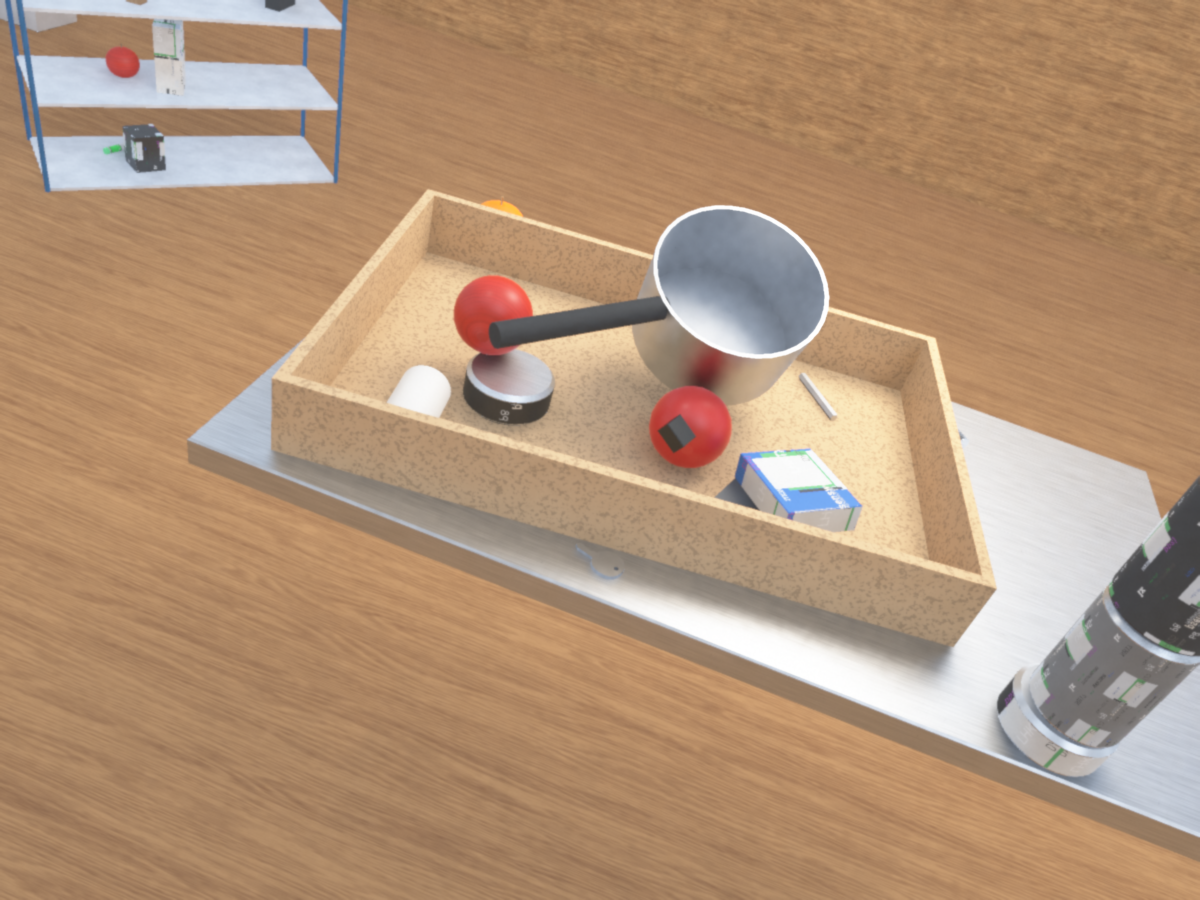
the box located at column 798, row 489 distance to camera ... 79.5 centimetres.
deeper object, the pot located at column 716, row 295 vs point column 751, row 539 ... The pot located at column 716, row 295.
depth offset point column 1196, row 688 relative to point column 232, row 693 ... -52.2 centimetres.
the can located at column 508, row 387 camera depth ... 85.5 centimetres.
